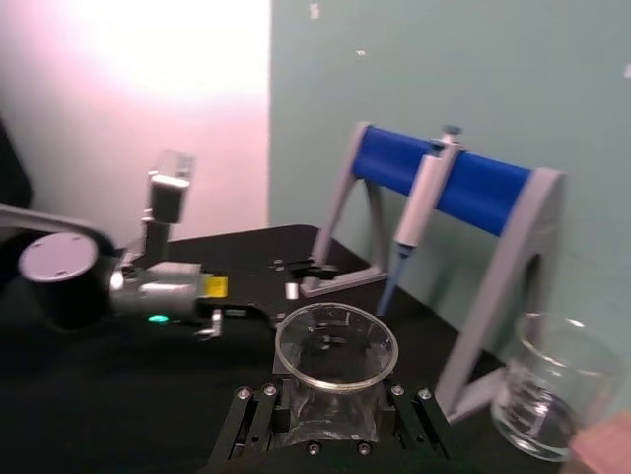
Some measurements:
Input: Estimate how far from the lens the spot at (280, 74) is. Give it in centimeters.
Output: 97.7 cm
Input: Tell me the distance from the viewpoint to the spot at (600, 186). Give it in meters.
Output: 0.386 m
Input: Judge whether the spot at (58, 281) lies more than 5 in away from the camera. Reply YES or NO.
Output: YES
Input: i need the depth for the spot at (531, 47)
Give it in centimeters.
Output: 42.6 cm
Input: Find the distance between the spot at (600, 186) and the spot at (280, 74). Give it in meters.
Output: 0.785 m
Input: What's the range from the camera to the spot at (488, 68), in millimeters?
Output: 476 mm
